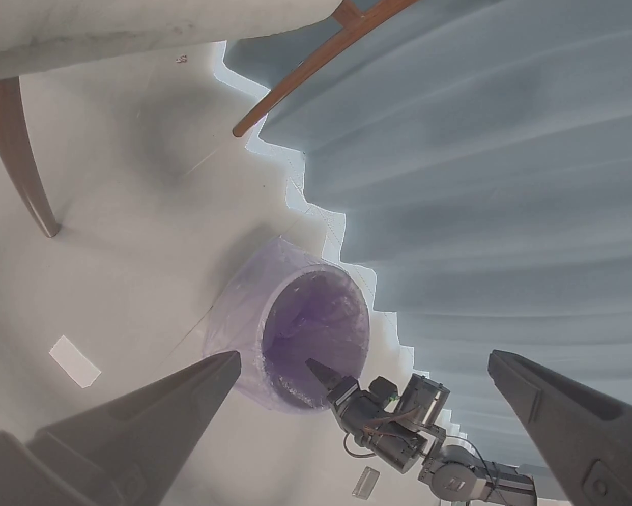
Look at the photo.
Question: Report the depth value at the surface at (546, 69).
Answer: 246 millimetres.

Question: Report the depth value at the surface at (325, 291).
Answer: 482 millimetres.

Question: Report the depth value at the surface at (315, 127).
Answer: 533 millimetres.

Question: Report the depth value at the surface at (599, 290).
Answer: 366 millimetres.

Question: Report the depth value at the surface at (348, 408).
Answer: 379 millimetres.

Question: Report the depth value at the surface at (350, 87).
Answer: 416 millimetres.

